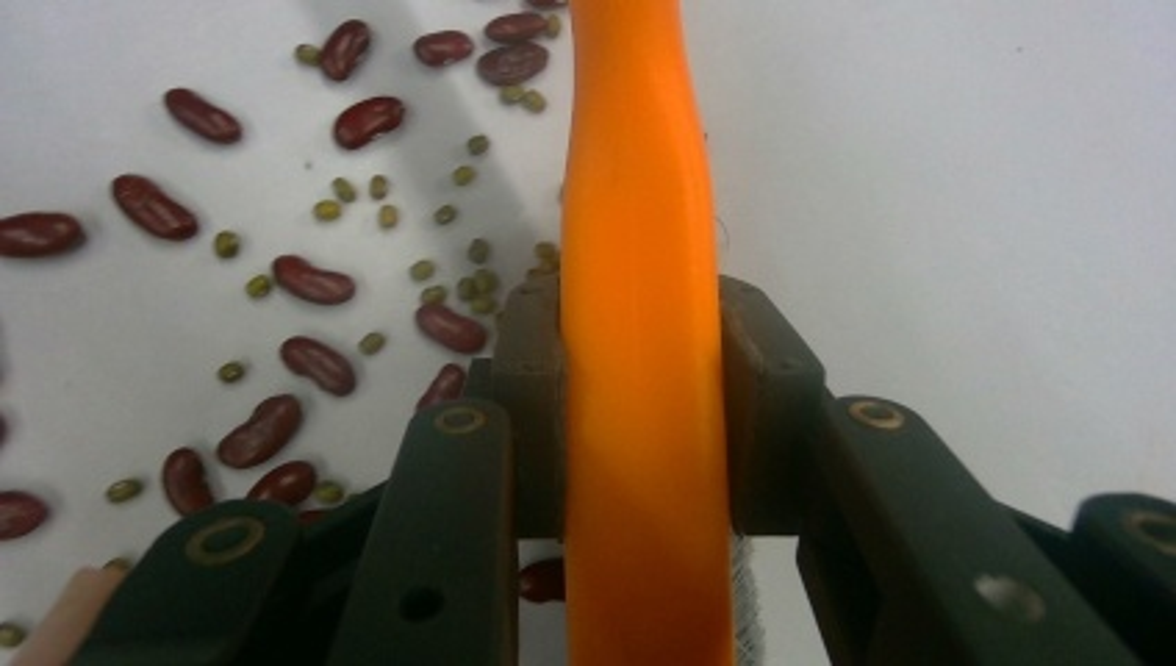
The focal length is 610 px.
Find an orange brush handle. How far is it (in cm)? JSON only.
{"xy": [647, 534], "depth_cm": 6.8}
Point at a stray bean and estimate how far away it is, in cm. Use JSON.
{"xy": [37, 234], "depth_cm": 11.4}
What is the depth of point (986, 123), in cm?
17.7
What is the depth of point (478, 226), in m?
0.137
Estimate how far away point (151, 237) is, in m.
0.122
